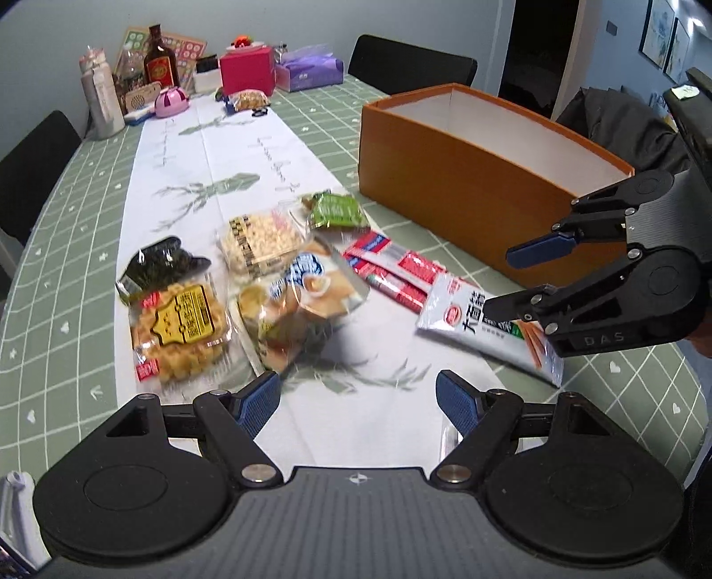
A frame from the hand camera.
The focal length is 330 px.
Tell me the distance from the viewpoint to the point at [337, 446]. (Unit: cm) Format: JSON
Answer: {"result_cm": 21.4}
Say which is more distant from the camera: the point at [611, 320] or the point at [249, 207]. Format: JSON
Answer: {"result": "point at [249, 207]"}
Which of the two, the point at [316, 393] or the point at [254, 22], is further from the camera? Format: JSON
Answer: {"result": "point at [254, 22]"}
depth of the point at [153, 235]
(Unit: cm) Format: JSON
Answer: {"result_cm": 34.6}
